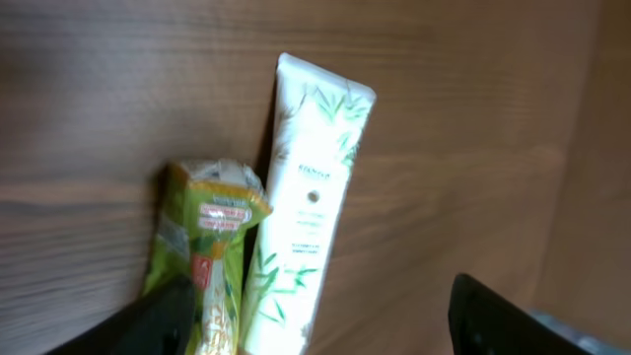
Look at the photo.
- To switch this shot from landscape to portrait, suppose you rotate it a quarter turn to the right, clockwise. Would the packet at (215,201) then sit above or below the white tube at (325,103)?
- Above
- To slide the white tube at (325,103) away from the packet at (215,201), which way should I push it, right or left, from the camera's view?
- Right
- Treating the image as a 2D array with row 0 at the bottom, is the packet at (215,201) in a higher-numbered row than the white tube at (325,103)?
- No
